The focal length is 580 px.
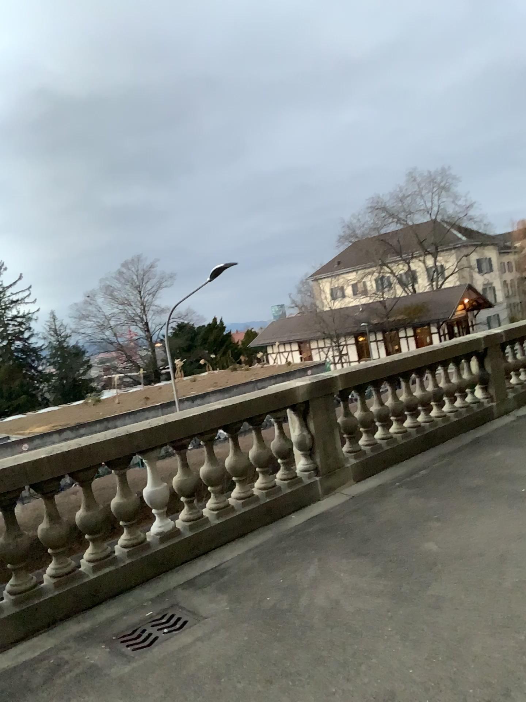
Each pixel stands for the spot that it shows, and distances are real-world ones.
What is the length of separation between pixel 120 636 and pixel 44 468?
112 centimetres

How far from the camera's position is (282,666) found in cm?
273

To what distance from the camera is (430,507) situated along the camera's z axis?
447 cm

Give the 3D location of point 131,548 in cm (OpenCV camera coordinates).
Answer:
(-92, 145, 410)

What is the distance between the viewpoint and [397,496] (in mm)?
4887

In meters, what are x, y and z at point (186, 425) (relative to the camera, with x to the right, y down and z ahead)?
(-0.58, 0.62, 4.43)

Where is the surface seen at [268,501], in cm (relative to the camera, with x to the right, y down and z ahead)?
(6, 135, 494)

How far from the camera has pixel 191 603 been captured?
3639 mm

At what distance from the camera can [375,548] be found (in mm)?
3893

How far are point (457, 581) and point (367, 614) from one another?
1.85ft

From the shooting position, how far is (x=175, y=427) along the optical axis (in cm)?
437

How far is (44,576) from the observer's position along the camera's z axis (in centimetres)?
371

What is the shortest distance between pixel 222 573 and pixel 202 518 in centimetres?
60

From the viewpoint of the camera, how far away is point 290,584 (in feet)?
11.9

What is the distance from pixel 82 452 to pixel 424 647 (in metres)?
2.41

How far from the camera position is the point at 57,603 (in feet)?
12.1
